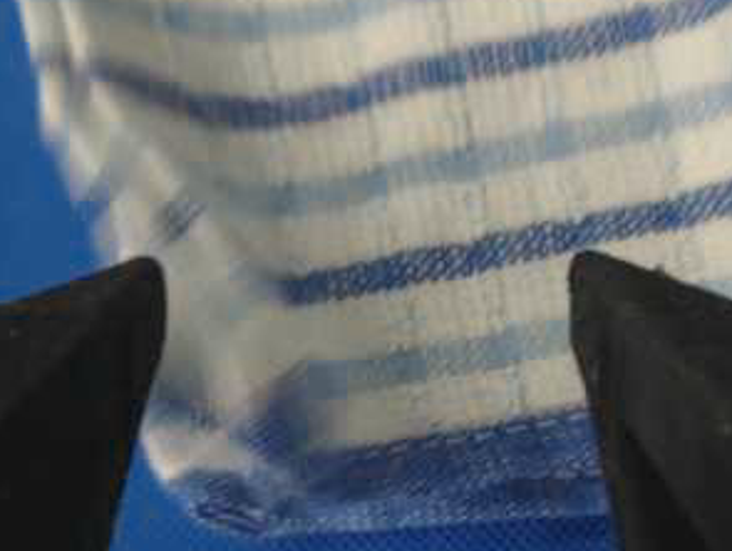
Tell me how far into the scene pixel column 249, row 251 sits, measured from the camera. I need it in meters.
About 0.213 metres.

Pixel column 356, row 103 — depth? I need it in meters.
About 0.216 metres.

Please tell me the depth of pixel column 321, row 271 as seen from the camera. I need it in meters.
About 0.212 metres.

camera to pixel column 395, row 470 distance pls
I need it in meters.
About 0.207 metres.

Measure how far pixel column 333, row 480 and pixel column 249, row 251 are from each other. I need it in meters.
About 0.032 metres.

